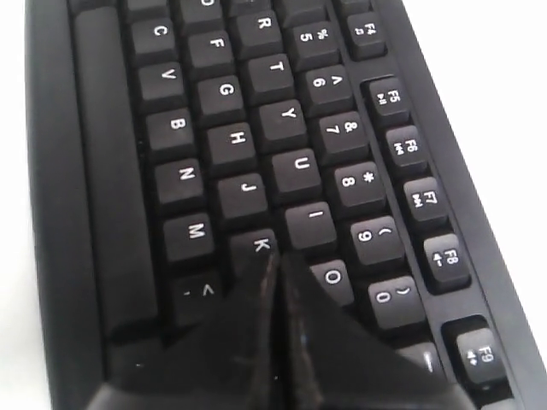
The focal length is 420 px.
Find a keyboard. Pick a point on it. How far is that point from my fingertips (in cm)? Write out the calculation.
Where the fingertips would meet: pixel (278, 306), depth ~ 12.0 cm
Keyboard: pixel (208, 134), depth ~ 14.0 cm
Ahead = object depth - fingertip depth = 14.0 - 12.0 = 2.0 cm
Right of the fingertips ~ -2.3 cm
Down from the fingertips ~ -5.2 cm
Total distance = sqrt(ahead**2 + right**2 + down**2) = sqrt(2.0**2 + (-2.3)**2 + (-5.2)**2) = 6.0 cm
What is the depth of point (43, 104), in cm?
14.8
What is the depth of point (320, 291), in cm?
9.3
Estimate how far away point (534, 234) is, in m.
0.159
